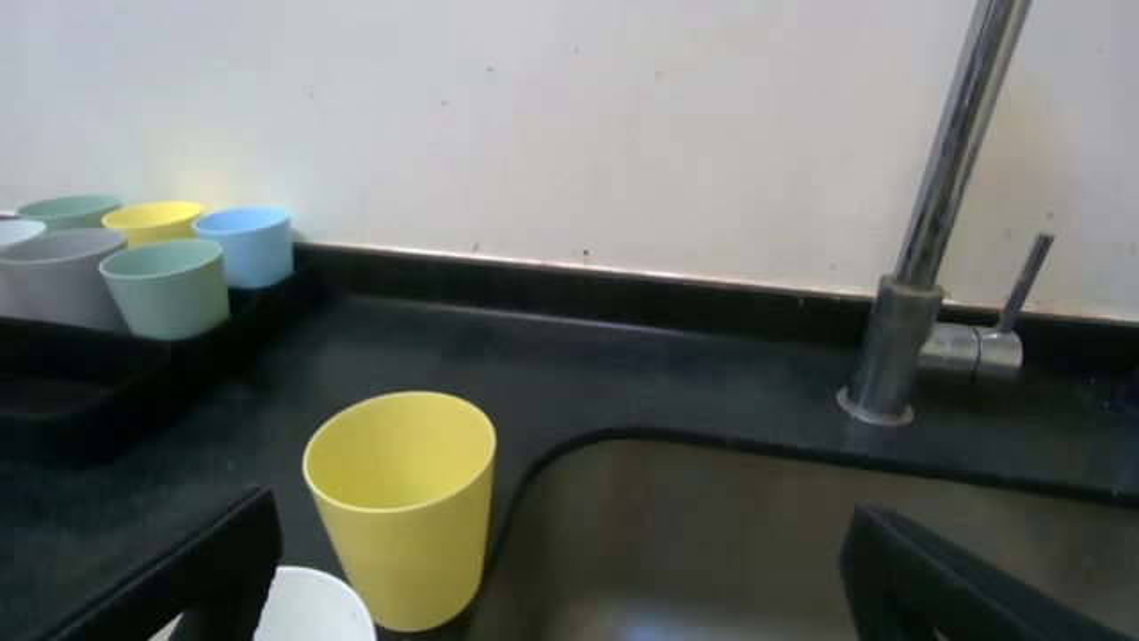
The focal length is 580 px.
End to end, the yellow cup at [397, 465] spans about ten centimetres.
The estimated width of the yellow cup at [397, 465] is seven centimetres.
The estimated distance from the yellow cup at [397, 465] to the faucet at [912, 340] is thirty-one centimetres.
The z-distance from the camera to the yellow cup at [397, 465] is twenty-seven centimetres.
